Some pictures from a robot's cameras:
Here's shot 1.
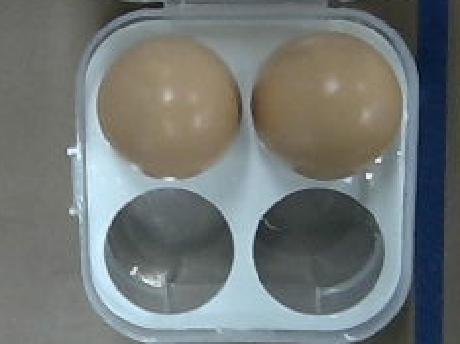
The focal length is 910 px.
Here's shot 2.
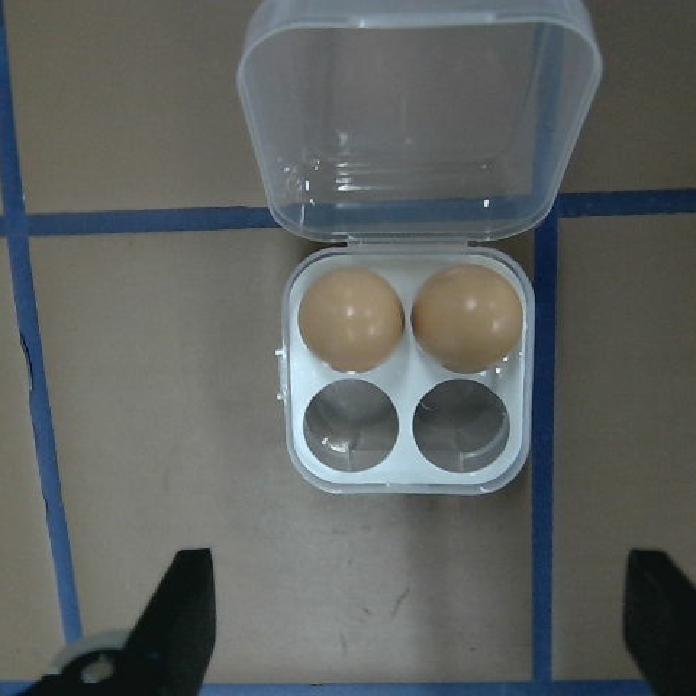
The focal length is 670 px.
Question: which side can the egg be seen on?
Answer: right

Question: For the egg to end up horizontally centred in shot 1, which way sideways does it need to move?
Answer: left

